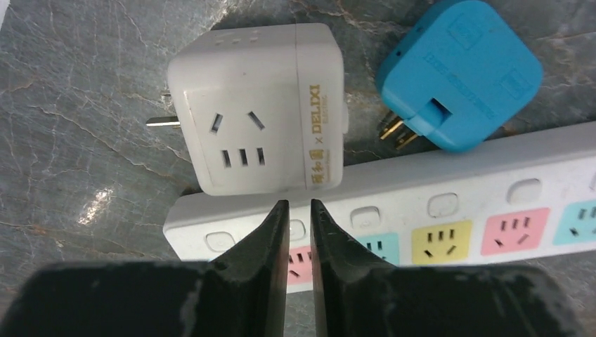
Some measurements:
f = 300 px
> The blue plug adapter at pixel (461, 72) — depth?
approximately 13.5cm
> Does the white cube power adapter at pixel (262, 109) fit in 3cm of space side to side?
no
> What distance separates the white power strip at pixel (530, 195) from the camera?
approximately 15.9cm
